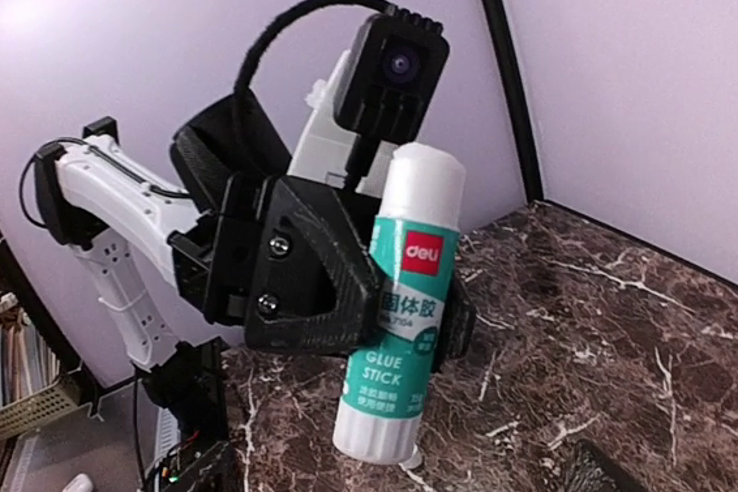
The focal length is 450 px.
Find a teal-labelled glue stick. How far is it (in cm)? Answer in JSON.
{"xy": [417, 221], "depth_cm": 11.2}
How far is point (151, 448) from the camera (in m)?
0.561
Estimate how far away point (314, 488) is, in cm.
45.4
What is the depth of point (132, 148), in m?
0.626
